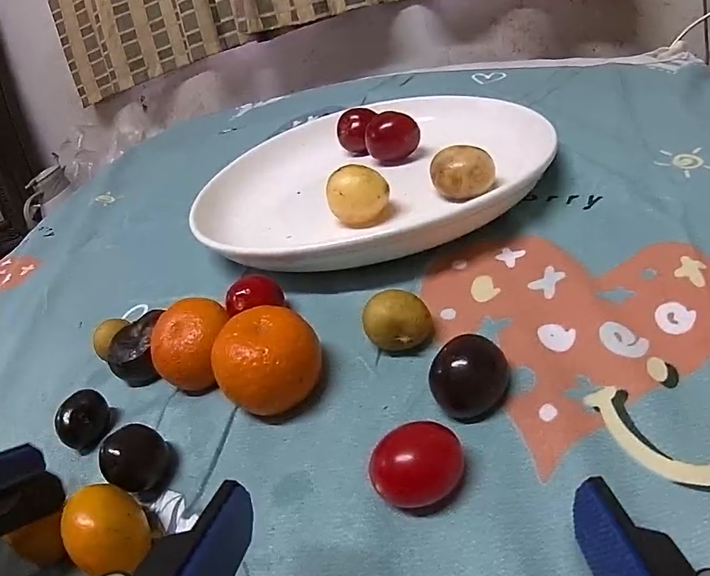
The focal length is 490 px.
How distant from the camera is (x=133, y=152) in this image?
2.405 ft

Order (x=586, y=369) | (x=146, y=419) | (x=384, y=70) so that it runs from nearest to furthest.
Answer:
(x=586, y=369), (x=146, y=419), (x=384, y=70)

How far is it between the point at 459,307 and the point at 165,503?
155 millimetres

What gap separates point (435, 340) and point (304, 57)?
1.110 meters

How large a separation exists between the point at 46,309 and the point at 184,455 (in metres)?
0.262

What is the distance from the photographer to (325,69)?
1129 mm

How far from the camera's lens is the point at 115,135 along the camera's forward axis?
1295 mm

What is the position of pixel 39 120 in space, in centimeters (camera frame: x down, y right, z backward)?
(-63.5, -113.7, -139.5)

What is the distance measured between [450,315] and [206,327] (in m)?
0.111

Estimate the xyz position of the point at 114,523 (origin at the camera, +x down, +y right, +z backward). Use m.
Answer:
(0.080, -0.090, -0.144)

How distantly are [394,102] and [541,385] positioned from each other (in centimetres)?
32.8

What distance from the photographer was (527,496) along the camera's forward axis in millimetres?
134

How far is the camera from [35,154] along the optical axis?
1.478m

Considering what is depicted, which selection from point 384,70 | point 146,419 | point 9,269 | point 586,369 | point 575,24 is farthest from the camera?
point 384,70

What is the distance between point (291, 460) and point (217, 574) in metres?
0.090

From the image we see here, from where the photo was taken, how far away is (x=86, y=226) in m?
0.488

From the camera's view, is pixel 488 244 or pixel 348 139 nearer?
pixel 488 244

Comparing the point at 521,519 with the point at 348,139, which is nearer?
the point at 521,519

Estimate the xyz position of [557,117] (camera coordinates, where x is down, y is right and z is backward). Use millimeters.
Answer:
(-154, 170, -378)

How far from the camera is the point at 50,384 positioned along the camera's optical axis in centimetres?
27.0

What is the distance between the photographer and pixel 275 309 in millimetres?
200

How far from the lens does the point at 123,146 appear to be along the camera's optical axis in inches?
49.92

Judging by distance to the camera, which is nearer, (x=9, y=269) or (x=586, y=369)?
(x=586, y=369)
